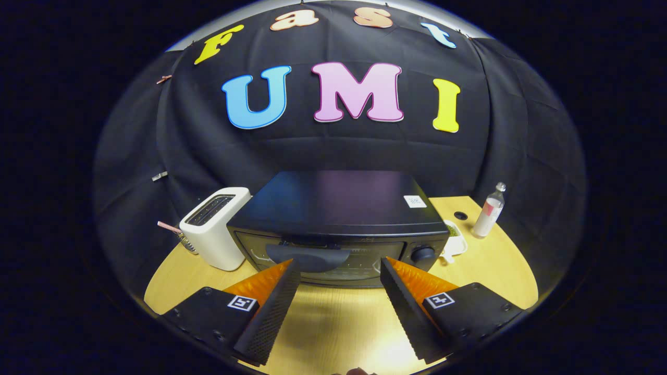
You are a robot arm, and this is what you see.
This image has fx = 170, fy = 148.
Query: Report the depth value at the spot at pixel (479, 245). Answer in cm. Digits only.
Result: 32.4
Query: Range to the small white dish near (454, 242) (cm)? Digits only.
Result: 34.6
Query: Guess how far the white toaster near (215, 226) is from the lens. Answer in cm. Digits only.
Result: 26.5
